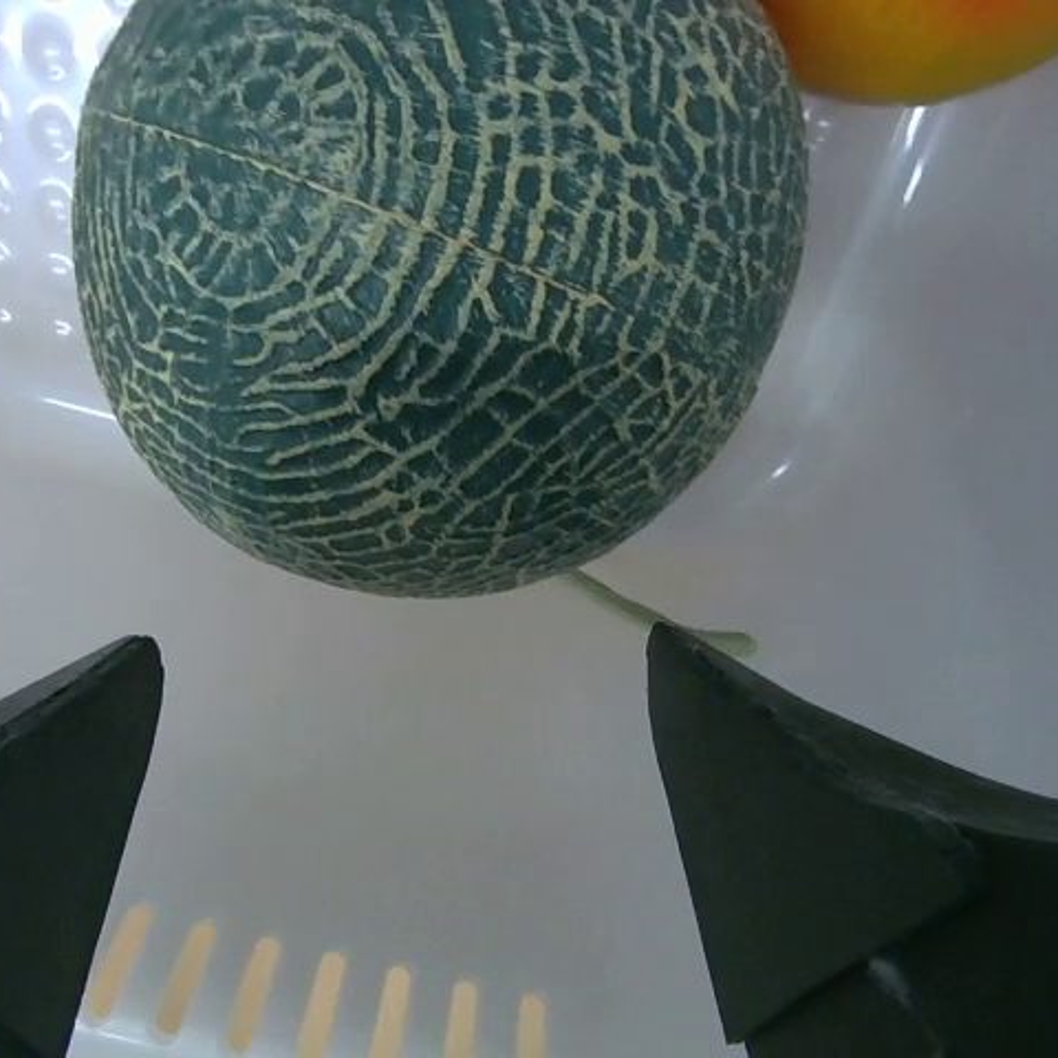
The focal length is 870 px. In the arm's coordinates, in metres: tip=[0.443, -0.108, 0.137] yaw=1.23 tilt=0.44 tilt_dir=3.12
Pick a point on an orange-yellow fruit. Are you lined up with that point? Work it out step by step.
Orange-yellow fruit: at (913, 34)
Spot straight below the gripper: (462, 445)
Offset right in the image ≈ 0.080 m
Offset up in the image ≈ 0.093 m
Image right, in the arm's axes = (cos(yaw), sin(yaw)) = (cos(1.23), sin(1.23)) = (0.334, 0.942)
Image up, in the arm's axes = (-sin(yaw), cos(yaw)) = (-0.942, 0.334)
Move = offset right * image right + offset up * image up = 0.080 * (0.334, 0.942) + 0.093 * (-0.942, 0.334) = (-0.061, 0.106) m
Goal = tip + move = (0.443, -0.108) + (-0.061, 0.106) = (0.382, -0.002) m
Length of the move = sqrt((-0.061)^2 + 0.106^2) = 0.122 m
Lined up (within 0.02 m)? 0.122 >= 0.02, so no
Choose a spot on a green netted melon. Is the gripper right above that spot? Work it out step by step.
Green netted melon: at (439, 287)
Spot straight below the gripper: (462, 445)
Offset right in the image ≈ 0.010 m, after correcting for the viewing angle (in raw pixels, the point is left of the landing spot)
Offset up in the image ≈ 0.063 m
Image right, in the arm's axes = (cos(yaw), sin(yaw)) = (cos(1.23), sin(1.23)) = (0.334, 0.942)
Image up, in the arm's axes = (-sin(yaw), cos(yaw)) = (-0.942, 0.334)
Move = offset right * image right + offset up * image up = 0.010 * (0.334, 0.942) + 0.063 * (-0.942, 0.334) = (-0.056, 0.030) m
Goal = tip + move = (0.443, -0.108) + (-0.056, 0.030) = (0.387, -0.078) m
Length of the move = sqrt((-0.056)^2 + 0.030^2) = 0.064 m
Lined up (within 0.02 m)? 0.064 >= 0.02, so no
